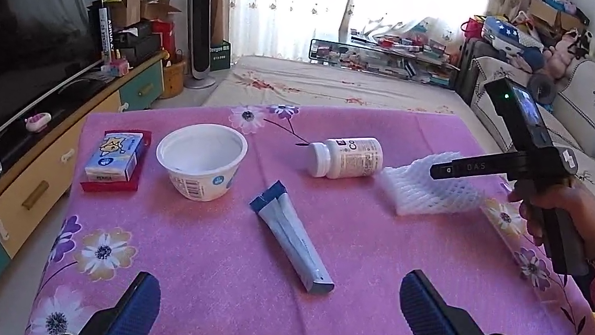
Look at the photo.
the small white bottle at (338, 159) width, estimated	4cm
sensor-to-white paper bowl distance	35cm
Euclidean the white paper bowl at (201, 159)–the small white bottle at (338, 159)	15cm
